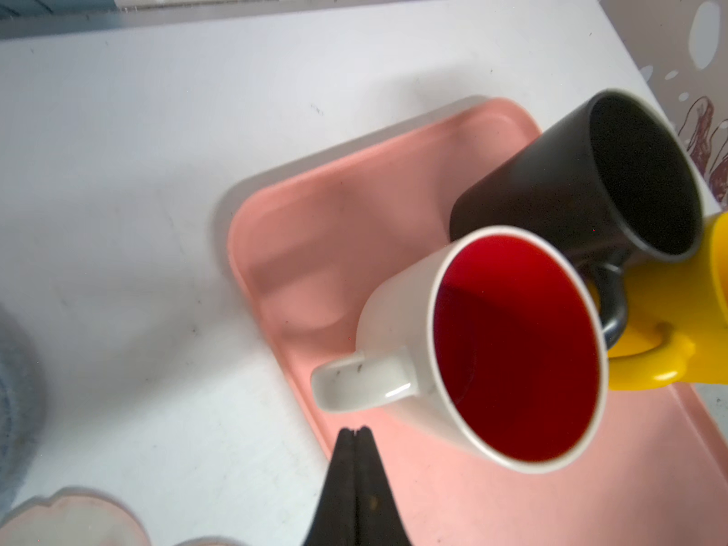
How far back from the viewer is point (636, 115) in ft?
0.532

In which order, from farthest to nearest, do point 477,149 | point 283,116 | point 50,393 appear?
point 477,149
point 283,116
point 50,393

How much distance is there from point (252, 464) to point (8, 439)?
0.312 ft

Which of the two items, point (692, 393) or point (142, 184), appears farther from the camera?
point (692, 393)

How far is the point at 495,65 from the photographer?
28.8 centimetres

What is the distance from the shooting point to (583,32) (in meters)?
0.359

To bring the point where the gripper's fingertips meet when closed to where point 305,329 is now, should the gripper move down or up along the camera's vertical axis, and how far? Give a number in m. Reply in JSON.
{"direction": "up", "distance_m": 0.020}

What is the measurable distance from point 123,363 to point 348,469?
12.4 cm

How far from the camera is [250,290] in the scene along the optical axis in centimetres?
15.9

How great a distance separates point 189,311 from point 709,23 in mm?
612

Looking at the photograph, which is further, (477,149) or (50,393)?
(477,149)

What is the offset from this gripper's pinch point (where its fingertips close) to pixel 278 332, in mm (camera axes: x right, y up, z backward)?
(-42, 19, -68)

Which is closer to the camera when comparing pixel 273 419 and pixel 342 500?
pixel 342 500

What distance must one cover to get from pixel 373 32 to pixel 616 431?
33.8 cm

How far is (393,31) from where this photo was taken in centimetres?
25.0

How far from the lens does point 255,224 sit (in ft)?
0.554

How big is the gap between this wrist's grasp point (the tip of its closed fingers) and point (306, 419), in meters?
0.074

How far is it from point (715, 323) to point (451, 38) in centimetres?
26.6

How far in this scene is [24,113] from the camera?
145 mm

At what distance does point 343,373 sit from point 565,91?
1.193ft

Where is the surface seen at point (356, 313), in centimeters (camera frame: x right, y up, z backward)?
(-0.5, -2.2, -18.1)

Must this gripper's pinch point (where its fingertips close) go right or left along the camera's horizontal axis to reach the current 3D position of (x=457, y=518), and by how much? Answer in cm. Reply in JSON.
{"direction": "right", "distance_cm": 5.6}

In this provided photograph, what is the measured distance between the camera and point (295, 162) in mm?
192

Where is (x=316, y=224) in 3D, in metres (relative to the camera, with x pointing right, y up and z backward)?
(-0.029, 0.027, -0.184)

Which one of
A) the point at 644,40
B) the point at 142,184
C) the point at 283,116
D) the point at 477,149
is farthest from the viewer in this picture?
the point at 644,40

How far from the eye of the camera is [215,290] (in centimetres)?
15.9

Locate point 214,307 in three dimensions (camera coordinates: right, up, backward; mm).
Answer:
(-78, -17, -157)
